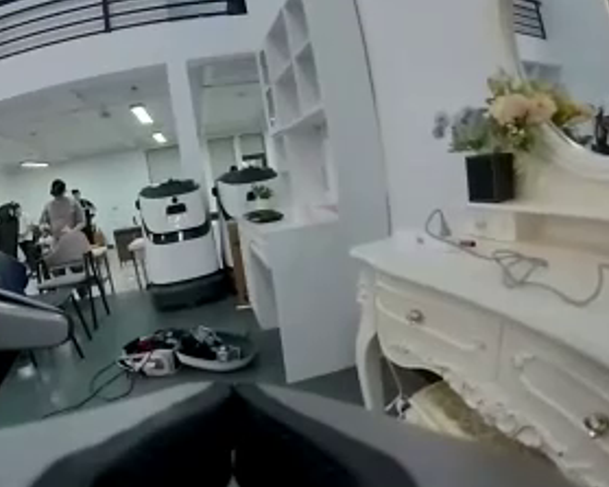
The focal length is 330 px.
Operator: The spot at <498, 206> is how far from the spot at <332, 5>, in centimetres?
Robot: 120.6 cm
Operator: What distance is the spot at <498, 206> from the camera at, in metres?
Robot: 0.799 m
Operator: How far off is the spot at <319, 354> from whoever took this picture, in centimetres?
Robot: 166.2 cm
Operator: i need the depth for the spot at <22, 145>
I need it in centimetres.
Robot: 386.3 cm
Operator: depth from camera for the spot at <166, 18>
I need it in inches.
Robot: 119.4 in
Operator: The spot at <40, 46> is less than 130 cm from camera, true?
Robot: no
